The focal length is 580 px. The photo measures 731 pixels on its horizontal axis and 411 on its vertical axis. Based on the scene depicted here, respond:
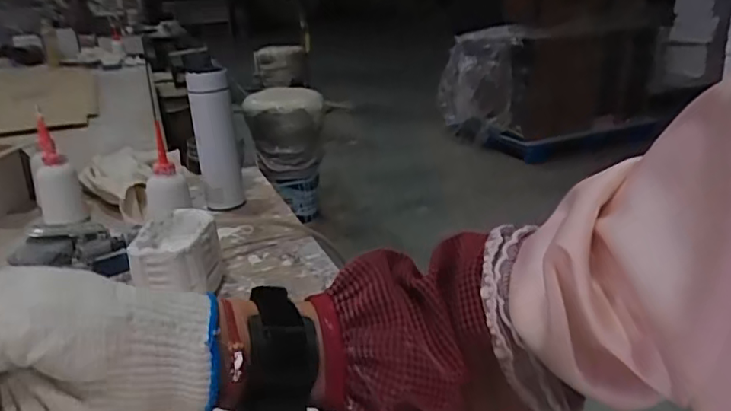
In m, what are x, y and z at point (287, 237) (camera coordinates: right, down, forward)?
(-0.110, 0.046, 0.816)

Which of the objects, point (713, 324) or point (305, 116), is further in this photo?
point (305, 116)

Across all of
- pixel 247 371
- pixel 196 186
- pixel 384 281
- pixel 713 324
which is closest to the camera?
pixel 713 324

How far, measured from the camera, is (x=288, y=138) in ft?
8.524

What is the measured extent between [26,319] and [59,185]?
72.1 centimetres

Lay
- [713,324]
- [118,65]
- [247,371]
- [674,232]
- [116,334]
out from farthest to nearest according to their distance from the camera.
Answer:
1. [118,65]
2. [247,371]
3. [116,334]
4. [674,232]
5. [713,324]

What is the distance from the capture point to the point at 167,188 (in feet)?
2.670

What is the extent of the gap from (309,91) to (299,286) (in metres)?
2.137

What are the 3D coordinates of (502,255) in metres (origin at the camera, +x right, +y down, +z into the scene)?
(0.073, 0.026, 0.305)

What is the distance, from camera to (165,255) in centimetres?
59.9

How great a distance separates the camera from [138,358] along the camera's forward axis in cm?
24.8

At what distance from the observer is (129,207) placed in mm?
866

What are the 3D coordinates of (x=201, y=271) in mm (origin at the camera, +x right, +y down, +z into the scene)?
(-181, 73, 638)

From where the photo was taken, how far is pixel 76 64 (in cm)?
253.6

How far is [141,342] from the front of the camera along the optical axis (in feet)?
0.815

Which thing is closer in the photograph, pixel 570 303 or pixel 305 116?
pixel 570 303

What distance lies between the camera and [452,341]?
29.5 cm

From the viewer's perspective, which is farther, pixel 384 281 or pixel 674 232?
pixel 384 281

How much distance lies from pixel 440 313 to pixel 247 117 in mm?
2339

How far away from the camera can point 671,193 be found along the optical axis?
225 millimetres

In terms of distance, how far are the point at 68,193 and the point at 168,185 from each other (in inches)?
7.65

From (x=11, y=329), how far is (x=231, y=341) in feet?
0.294

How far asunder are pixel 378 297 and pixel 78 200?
759 mm
